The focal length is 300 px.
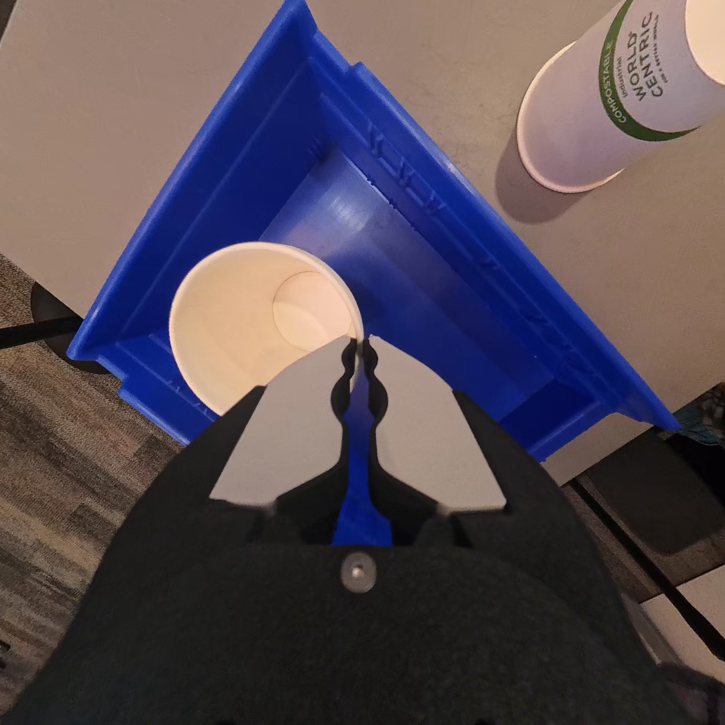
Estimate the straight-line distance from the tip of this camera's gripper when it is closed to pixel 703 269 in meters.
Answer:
0.28

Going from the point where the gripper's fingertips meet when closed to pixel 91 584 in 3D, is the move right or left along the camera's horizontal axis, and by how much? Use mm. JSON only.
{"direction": "left", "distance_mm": 44}

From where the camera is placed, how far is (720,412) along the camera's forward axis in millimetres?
401

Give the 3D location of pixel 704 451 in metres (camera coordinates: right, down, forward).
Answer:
(0.589, 0.154, 0.524)

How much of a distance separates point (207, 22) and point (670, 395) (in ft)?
1.51

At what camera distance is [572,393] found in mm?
241

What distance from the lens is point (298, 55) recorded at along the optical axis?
14.1 centimetres

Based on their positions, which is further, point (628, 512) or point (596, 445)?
point (628, 512)

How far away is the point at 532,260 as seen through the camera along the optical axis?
14.7 cm

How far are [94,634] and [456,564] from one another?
56 mm

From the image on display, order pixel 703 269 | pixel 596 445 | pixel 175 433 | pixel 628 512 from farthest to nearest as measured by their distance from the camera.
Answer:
pixel 628 512
pixel 596 445
pixel 703 269
pixel 175 433

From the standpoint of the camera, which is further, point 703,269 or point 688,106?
point 703,269

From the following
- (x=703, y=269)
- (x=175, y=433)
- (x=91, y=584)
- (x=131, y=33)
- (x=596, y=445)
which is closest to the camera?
(x=91, y=584)

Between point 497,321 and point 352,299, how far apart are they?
16.6cm

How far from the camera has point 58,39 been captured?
214mm

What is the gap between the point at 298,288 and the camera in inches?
6.78

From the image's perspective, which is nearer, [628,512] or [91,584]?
[91,584]

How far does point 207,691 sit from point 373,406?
7.7cm

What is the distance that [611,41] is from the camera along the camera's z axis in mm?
140

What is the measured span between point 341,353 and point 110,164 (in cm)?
27.2

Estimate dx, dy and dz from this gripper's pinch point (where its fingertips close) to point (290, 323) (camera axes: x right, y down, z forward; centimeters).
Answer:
(-4.2, -1.4, 4.1)

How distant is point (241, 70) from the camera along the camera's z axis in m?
0.13

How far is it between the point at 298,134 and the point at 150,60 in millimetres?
137

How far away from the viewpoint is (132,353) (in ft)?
0.67

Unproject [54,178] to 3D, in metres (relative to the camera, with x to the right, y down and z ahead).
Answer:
(-0.246, -0.147, 0.242)

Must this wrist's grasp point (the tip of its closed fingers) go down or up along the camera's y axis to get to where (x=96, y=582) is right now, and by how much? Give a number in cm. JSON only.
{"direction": "down", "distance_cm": 4.6}

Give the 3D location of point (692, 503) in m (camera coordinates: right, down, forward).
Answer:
(0.386, 0.164, 0.356)
